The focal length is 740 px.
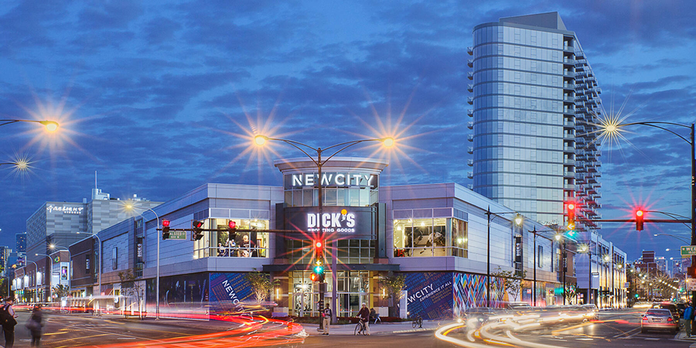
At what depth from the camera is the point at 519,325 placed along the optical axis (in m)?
50.4

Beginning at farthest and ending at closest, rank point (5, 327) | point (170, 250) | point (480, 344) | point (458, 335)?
point (170, 250) → point (458, 335) → point (480, 344) → point (5, 327)

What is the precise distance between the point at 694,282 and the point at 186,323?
3811 centimetres

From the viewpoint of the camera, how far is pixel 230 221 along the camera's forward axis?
40.1 metres

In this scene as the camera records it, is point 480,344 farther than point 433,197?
No

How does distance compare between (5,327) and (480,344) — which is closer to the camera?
(5,327)

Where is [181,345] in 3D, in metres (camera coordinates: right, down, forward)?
(-6.79, 7.03, 30.47)

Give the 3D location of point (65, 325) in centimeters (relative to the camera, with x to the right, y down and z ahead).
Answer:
(-2132, 1143, 5622)

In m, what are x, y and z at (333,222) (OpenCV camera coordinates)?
(-1.28, 4.32, 65.75)

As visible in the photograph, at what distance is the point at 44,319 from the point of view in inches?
1192

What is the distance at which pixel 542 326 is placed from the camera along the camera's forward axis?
57.9 meters

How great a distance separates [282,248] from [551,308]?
24.0 meters

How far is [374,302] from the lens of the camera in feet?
220

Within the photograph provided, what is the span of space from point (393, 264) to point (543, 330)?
60.9 ft

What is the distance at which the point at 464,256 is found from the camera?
70500 millimetres

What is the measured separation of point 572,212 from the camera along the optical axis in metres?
36.3

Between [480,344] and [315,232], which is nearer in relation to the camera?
[480,344]

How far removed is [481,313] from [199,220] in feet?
113

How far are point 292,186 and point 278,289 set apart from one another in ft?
30.9

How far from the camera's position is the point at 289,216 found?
220 feet

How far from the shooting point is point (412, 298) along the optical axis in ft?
219

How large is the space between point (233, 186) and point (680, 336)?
4000 centimetres

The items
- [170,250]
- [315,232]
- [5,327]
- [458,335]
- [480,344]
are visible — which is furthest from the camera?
[170,250]
